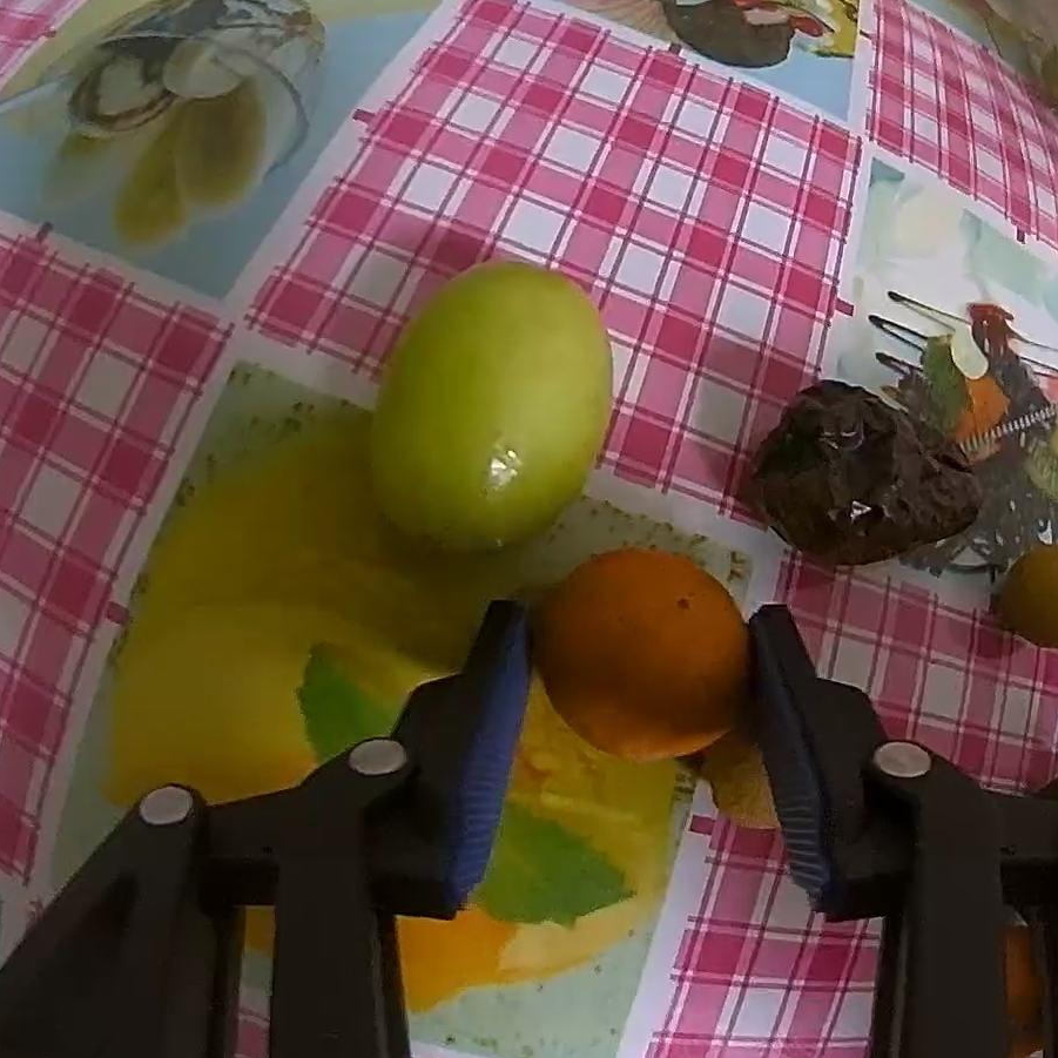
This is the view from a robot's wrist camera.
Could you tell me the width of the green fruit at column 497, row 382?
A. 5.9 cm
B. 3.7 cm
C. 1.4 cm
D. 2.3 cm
B.

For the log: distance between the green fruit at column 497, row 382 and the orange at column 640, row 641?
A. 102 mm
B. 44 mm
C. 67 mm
B.

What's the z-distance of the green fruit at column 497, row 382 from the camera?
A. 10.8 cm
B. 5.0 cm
A.

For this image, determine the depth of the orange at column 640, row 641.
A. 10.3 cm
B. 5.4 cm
A.

